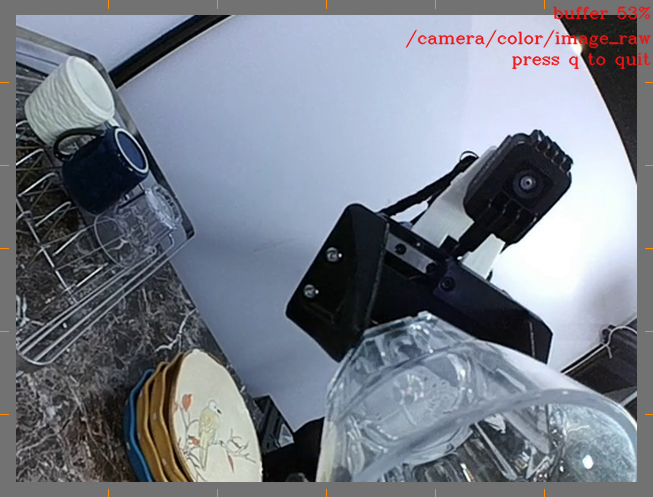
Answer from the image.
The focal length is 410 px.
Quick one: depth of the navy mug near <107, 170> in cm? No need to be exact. 44 cm
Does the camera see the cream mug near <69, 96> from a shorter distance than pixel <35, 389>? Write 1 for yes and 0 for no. 0
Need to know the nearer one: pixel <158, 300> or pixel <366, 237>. pixel <366, 237>
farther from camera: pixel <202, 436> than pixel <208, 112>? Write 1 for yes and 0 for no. 0
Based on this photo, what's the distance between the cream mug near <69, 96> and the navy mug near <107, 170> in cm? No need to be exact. 10 cm
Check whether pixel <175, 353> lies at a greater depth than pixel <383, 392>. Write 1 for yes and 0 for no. 1
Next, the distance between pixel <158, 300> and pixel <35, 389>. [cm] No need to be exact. 31 cm
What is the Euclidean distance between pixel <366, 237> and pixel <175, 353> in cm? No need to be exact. 47 cm
